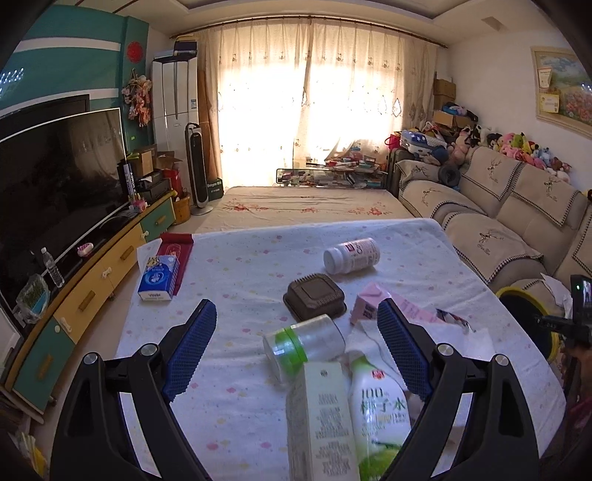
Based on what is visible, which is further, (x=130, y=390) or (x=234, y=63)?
(x=234, y=63)

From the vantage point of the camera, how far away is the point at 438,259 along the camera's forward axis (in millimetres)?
388

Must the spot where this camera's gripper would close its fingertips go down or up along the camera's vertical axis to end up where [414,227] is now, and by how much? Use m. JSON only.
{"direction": "up", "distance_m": 0.072}

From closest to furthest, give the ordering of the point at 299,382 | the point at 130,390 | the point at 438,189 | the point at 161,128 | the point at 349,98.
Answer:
the point at 130,390
the point at 299,382
the point at 438,189
the point at 161,128
the point at 349,98

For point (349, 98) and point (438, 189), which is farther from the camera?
point (349, 98)

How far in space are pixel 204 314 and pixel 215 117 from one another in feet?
9.53

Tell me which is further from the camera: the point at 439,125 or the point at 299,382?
the point at 439,125

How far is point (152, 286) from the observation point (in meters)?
0.28

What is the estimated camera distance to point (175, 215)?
80.45 inches

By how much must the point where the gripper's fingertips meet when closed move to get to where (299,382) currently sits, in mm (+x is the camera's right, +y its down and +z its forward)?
(4, 70, 19)

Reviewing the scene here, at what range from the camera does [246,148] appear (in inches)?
102.43

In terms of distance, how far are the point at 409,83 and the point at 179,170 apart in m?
2.93

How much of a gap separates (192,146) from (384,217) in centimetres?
195.4

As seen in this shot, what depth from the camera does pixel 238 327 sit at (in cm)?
26.7

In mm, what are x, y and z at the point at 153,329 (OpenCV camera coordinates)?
(-189, 115, 247)

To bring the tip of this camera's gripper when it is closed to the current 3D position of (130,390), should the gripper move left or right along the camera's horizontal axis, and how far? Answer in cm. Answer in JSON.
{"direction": "left", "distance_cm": 5.8}

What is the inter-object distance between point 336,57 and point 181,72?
5.773ft

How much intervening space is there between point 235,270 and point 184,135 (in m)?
2.25

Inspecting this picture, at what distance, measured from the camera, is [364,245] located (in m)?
0.35

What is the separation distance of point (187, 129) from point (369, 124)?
209.9cm

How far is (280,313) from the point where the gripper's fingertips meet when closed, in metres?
0.17

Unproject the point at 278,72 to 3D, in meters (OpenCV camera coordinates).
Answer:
(-0.192, -2.009, 2.113)

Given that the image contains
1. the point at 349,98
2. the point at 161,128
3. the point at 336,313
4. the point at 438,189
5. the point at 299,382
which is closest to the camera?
the point at 299,382

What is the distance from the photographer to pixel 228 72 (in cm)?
207.4

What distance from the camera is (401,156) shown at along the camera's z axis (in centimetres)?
211.6

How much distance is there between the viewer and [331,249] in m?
0.34

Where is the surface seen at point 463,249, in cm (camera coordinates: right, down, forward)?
(102.3, 3.3, 110.3)
